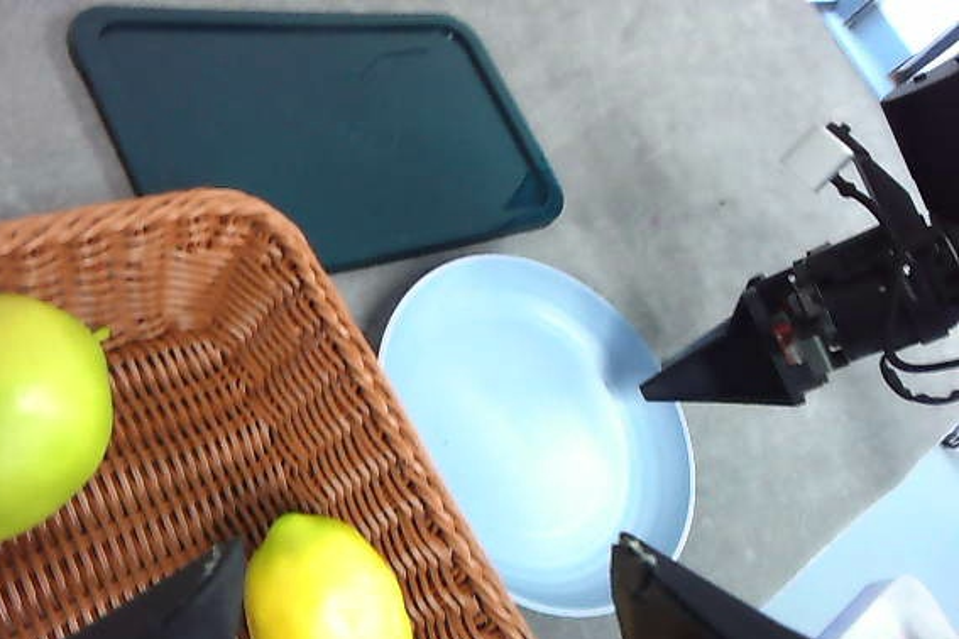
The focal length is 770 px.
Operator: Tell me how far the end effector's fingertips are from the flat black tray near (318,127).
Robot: Around 366 mm
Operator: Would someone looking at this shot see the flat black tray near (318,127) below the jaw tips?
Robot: No
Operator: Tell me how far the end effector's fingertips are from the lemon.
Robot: Around 141 mm
